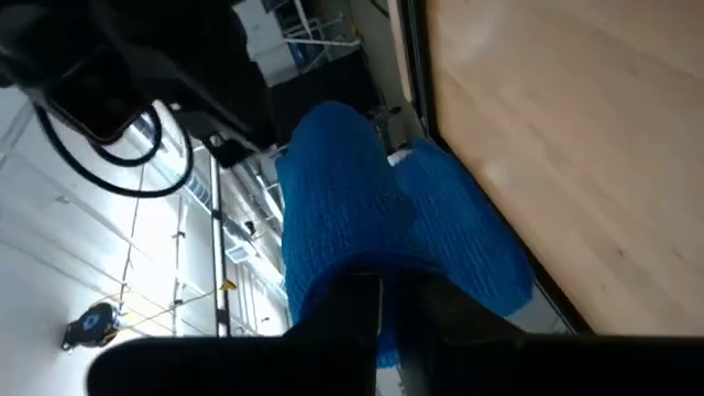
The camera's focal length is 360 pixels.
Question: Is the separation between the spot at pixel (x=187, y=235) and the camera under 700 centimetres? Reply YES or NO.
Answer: YES

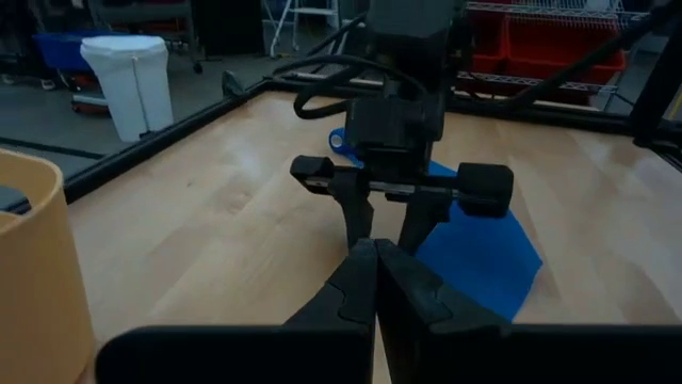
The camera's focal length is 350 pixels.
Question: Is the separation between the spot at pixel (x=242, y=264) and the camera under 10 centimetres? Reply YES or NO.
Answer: NO

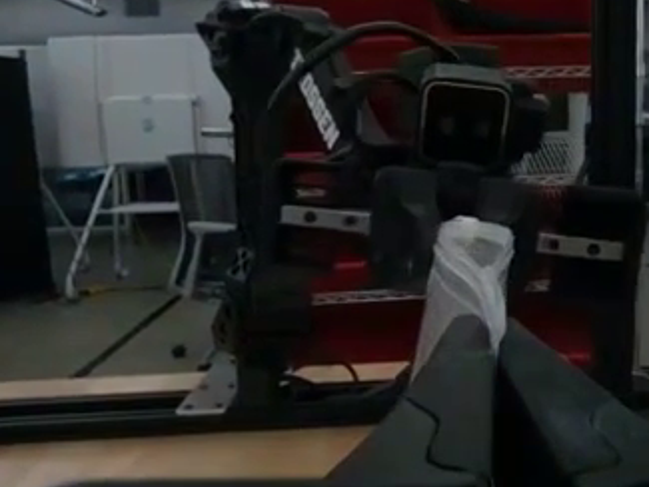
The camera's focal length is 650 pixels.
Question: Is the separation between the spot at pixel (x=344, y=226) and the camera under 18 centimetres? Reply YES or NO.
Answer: NO

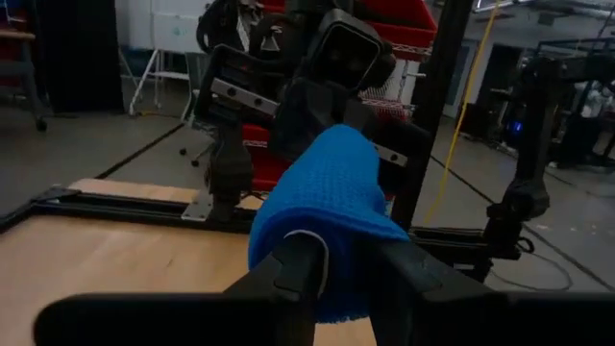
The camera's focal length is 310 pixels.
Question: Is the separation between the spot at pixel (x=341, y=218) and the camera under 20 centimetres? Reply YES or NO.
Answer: YES

